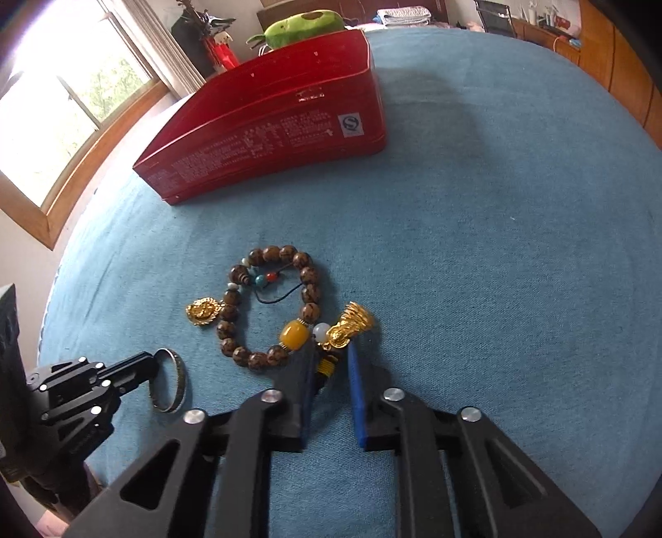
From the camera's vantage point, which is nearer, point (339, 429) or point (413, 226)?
point (339, 429)

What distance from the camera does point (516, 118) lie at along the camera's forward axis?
0.521ft

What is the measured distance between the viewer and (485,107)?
0.174m

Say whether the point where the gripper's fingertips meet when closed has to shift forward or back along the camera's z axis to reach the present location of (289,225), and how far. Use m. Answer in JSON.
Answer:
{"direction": "forward", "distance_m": 0.042}

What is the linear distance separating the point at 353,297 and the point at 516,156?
0.173 meters

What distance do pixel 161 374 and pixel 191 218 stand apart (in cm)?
14.5

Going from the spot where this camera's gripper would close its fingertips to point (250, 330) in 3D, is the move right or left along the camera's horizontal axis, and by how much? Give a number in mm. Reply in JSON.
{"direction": "left", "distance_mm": 49}

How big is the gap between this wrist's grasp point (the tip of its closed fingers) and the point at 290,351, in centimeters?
2.3

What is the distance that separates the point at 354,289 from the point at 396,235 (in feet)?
0.134

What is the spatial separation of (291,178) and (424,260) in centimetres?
12.4

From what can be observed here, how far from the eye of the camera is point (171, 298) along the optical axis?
18.1cm

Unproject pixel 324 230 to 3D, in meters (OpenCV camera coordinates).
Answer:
(-0.004, -0.034, 0.161)

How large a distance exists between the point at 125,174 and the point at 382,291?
0.632 meters

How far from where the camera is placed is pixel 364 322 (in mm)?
125

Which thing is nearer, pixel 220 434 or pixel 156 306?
pixel 220 434

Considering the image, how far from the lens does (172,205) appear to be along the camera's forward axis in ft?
0.789

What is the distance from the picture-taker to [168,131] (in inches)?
9.04

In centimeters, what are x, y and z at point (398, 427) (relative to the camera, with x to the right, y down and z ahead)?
(2.1, 4.4, 6.7)

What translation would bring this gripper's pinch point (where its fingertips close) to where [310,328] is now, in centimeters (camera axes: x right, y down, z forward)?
(-1.2, -1.2, 0.5)

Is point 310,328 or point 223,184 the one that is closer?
point 310,328

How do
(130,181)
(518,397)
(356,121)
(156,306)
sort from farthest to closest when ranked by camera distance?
(130,181) > (156,306) > (356,121) > (518,397)

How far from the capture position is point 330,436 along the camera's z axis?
112 millimetres

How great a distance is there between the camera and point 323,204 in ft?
0.558

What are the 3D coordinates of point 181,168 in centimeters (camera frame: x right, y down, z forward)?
(-14.0, -10.7, 19.2)

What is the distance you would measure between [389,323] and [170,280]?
0.181 meters

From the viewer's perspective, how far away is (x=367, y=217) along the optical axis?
156 millimetres

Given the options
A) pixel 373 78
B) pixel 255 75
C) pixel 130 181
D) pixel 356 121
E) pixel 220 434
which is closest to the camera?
pixel 220 434
